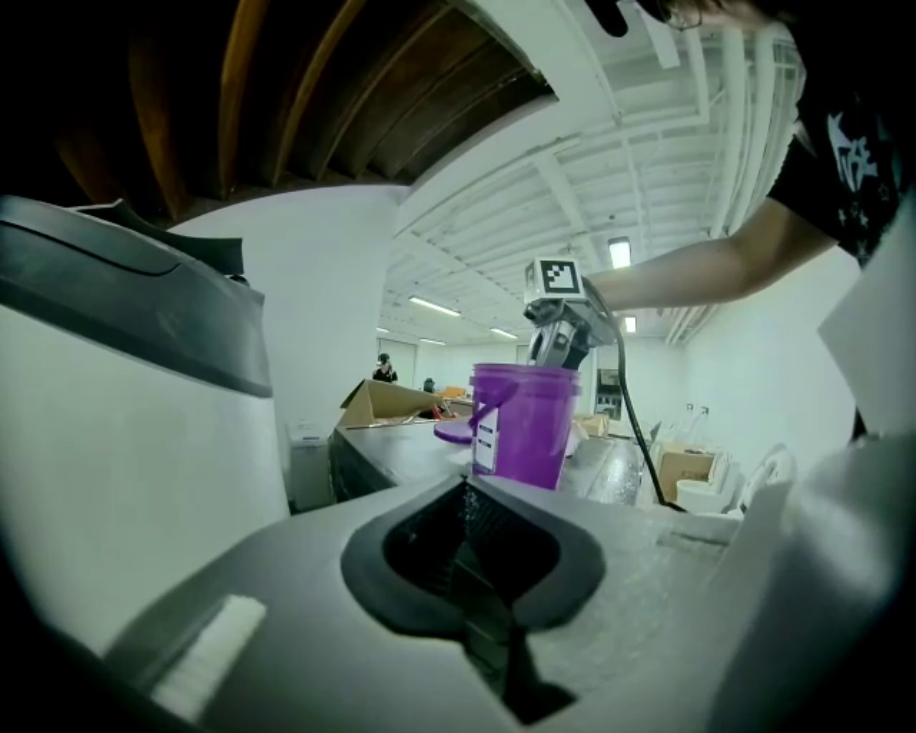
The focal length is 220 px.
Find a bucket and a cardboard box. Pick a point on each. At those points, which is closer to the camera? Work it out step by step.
Bucket: pixel (523, 405), depth: about 24.9 cm
Cardboard box: pixel (377, 403), depth: about 95.0 cm
Depths: 24.9 < 95.0
Answer: bucket
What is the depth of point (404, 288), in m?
3.769
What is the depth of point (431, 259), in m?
2.624
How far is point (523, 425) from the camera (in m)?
0.249
